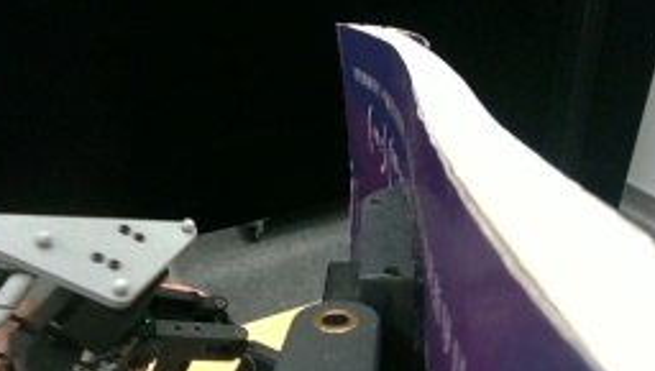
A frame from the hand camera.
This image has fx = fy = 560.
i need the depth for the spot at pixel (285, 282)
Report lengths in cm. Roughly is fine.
150
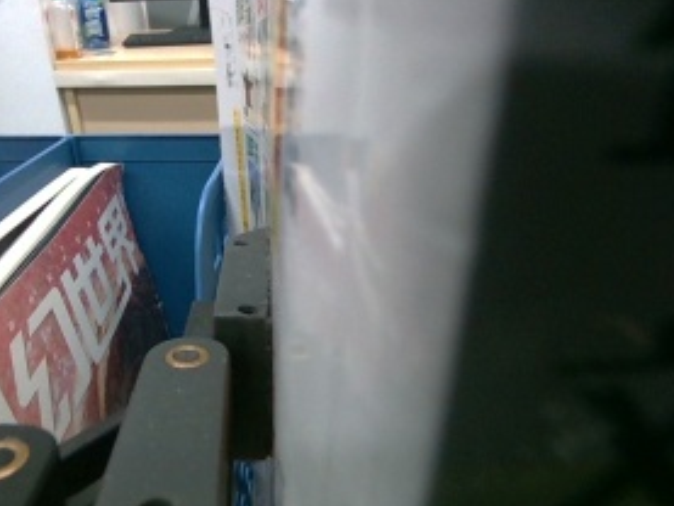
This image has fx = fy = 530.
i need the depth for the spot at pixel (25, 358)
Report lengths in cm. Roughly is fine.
15
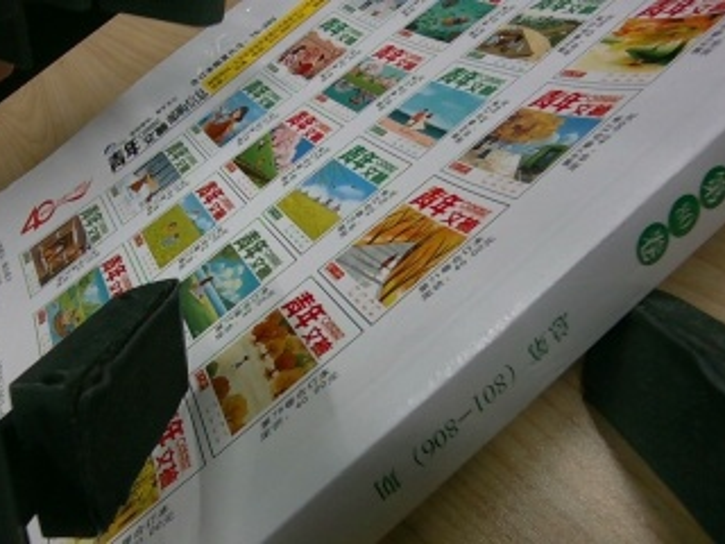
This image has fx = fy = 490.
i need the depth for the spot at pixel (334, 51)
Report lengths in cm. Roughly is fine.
17
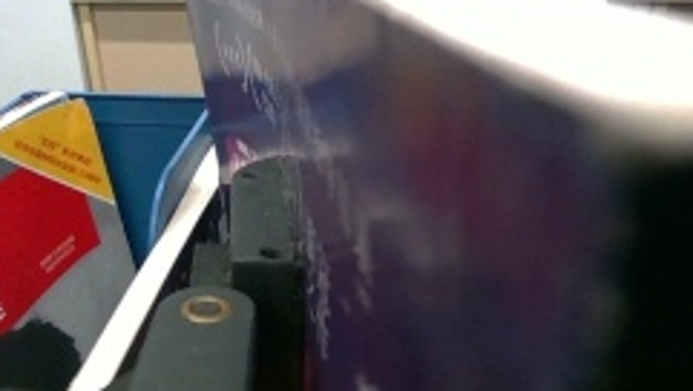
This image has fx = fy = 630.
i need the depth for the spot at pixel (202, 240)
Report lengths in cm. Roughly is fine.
19
